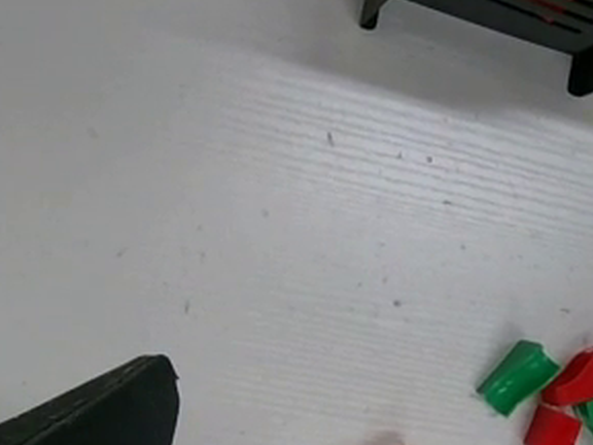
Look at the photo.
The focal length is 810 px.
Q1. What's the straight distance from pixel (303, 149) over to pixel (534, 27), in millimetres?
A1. 107 millimetres

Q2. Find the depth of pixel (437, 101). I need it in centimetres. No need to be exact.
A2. Close to 35 centimetres.

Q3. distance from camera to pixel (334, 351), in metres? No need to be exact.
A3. Roughly 0.33 metres.

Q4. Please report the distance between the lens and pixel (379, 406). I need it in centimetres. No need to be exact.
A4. 34 centimetres, roughly.

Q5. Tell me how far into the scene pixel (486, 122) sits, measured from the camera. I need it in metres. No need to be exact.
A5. 0.35 metres.

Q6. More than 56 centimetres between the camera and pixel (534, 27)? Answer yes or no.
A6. no

